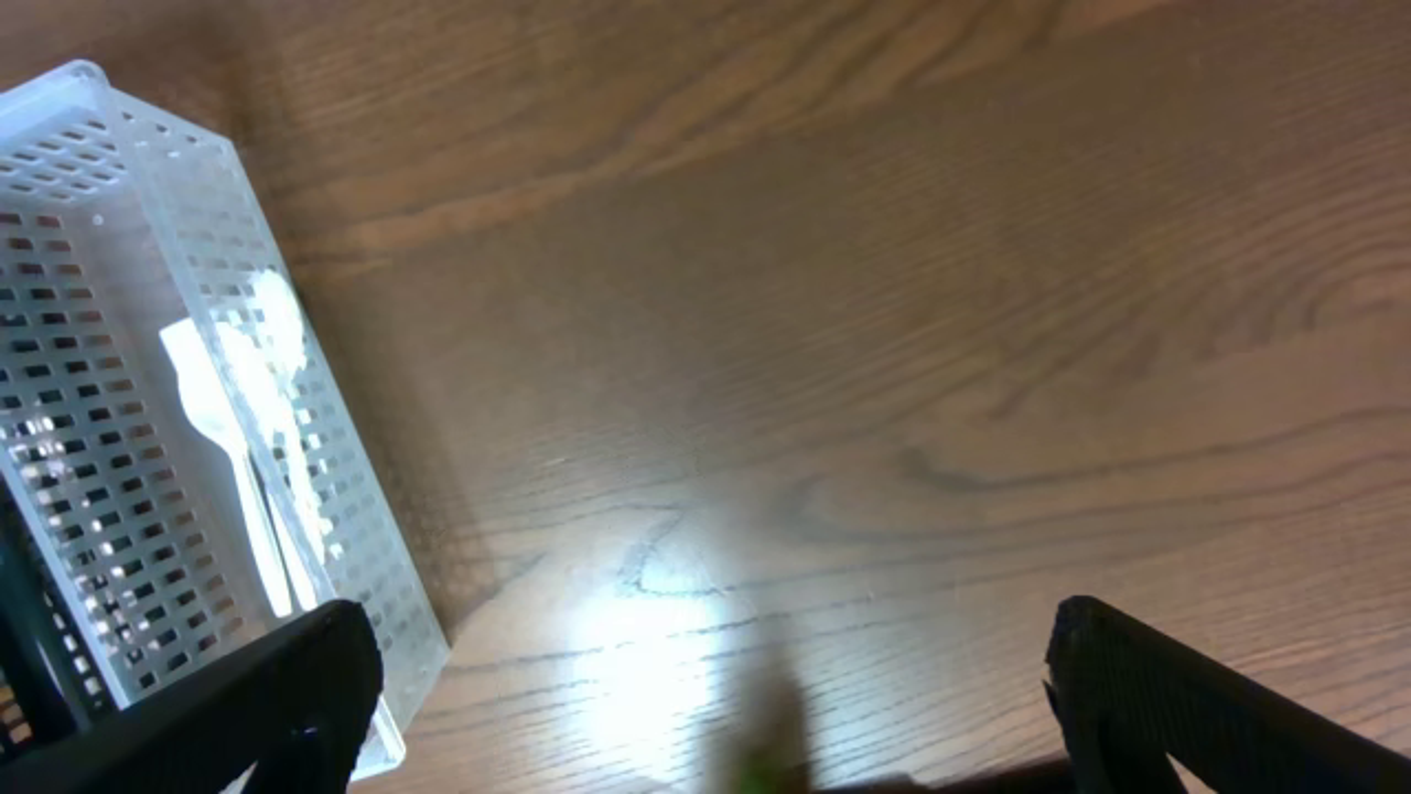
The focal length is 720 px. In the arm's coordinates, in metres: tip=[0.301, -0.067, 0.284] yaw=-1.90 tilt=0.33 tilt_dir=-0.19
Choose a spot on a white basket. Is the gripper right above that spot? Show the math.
White basket: at (144, 521)
Spot straight below the gripper: (727, 405)
Gap right in the image ≈ -0.307 m
Gap up in the image ≈ -0.061 m
Image right, in the arm's axes = (cos(yaw), sin(yaw)) = (cos(-1.90), sin(-1.90)) = (-0.323, -0.946)
Image up, in the arm's axes = (-sin(yaw), cos(yaw)) = (0.946, -0.323)
Move = gap right × image right + gap up × image up = -0.307 × (-0.323, -0.946) + (-0.061) × (0.946, -0.323) = (0.041, 0.310) m
Target = tip + move = (0.301, -0.067) + (0.041, 0.310) = (0.342, 0.243) m
Length of the move = √(0.041² + 0.310²) = 0.313 m
Lined up (within 0.02 m)? 0.313 ≥ 0.02, so no
